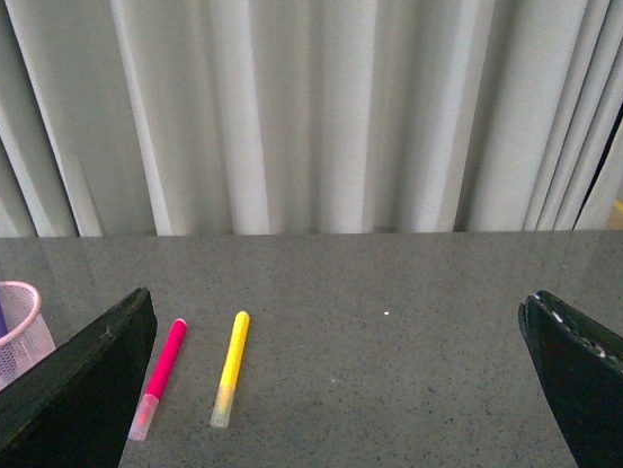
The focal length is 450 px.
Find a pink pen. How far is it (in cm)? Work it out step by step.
Pixel: (161, 377)
Endpoints: (134, 440), (183, 319)
Apparent size = √((183 − 134)² + (440 − 319)²) = 131 px
Physical size ≈ 13.0 cm
Depth = focal length × physical size / apparent size = 450 × 13.0 / 131 = 44.7 cm
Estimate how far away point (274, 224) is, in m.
0.67
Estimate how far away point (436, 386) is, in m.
0.42
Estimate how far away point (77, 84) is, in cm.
56.7
